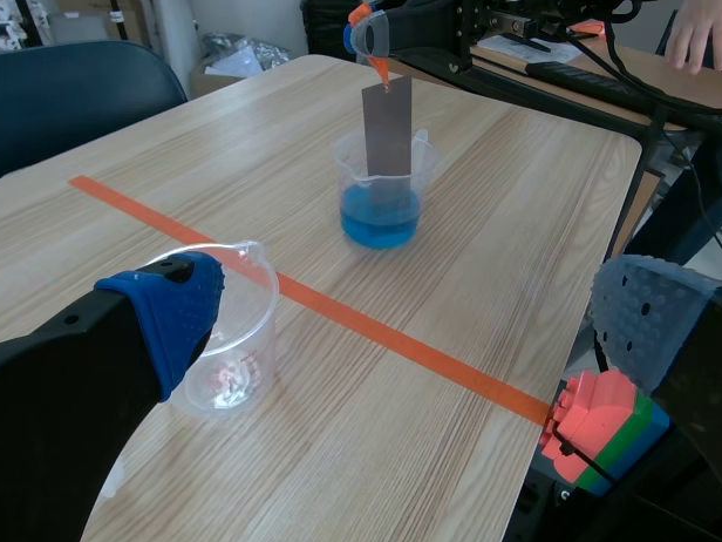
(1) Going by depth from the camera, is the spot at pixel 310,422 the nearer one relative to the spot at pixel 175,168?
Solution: Yep.
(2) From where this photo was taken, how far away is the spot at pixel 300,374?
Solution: ~33.3 cm.
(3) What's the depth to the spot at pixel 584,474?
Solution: ~30.7 cm.
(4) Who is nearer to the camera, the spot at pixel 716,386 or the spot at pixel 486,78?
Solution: The spot at pixel 716,386.
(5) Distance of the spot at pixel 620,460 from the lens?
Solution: ~28.5 cm.
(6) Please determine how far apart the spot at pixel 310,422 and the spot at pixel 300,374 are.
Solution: ~4.0 cm.
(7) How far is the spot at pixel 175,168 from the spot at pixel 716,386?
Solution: ~56.0 cm.
